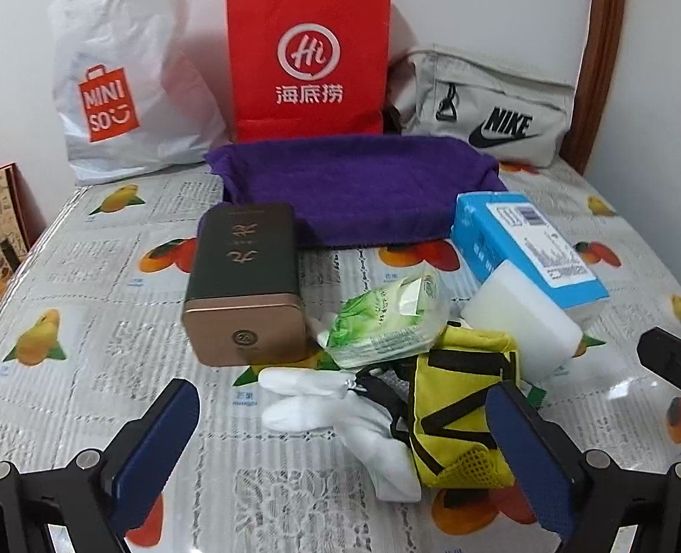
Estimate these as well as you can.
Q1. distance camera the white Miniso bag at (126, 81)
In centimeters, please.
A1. Around 33.8 centimeters.

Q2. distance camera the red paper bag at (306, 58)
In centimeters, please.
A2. Around 43.3 centimeters.

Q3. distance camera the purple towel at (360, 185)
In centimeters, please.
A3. Around 44.3 centimeters.

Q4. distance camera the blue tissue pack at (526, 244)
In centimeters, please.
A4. Around 28.1 centimeters.

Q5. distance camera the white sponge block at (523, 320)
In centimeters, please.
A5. Around 21.3 centimeters.

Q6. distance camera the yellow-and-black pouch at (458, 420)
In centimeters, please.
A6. Around 19.6 centimeters.

